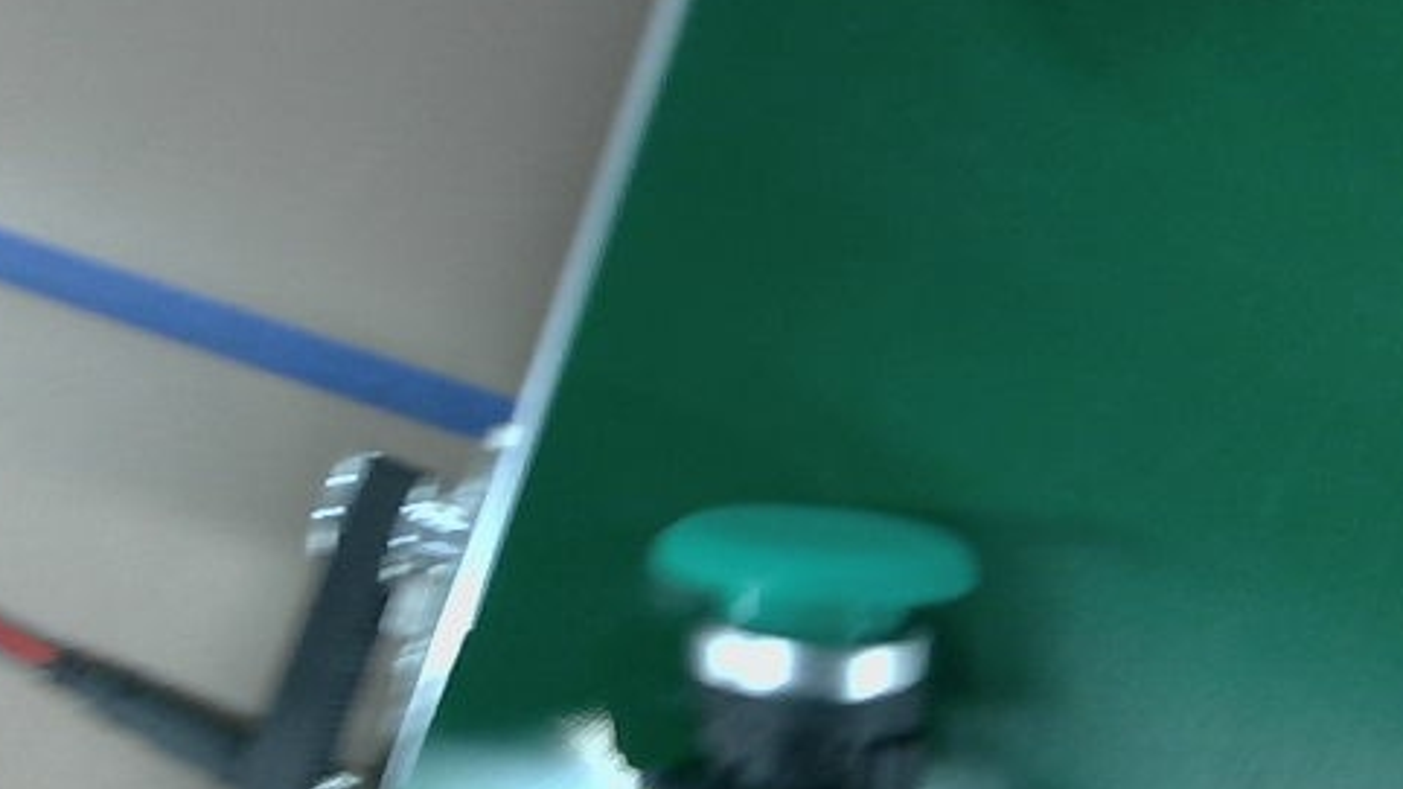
**Question:** How long would the green button @ <787, 569> be if I held it up to a ruler, in cm? Tell me briefly.
**Answer:** From one end to the other, the green button @ <787, 569> is roughly 4.4 cm.

